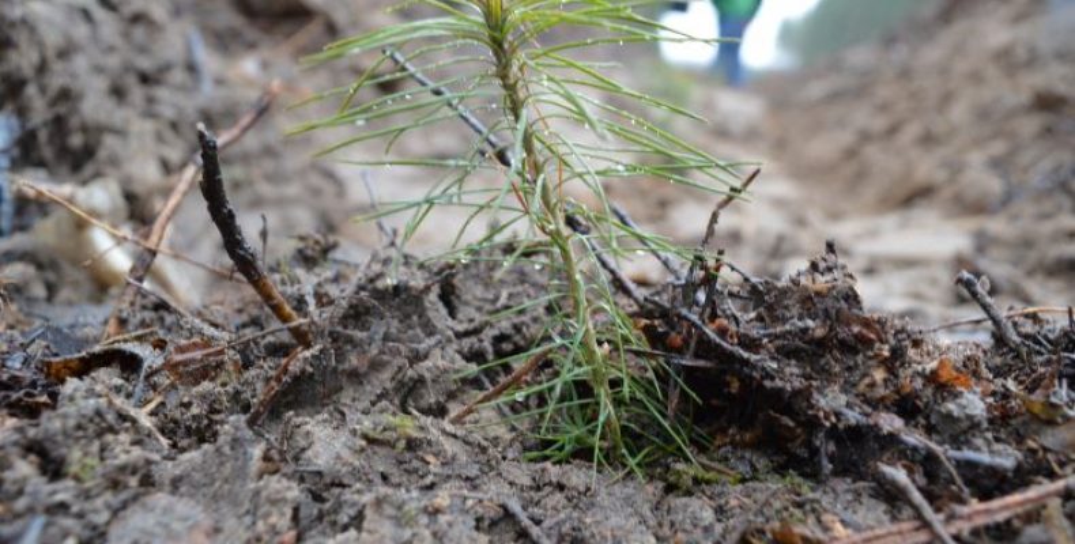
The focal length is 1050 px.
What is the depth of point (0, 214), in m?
0.48
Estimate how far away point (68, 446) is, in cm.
23.5
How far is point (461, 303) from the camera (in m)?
0.36
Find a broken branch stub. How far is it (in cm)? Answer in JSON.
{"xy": [238, 238], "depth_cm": 27.0}
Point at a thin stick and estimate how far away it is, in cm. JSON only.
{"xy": [173, 207], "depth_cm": 36.8}
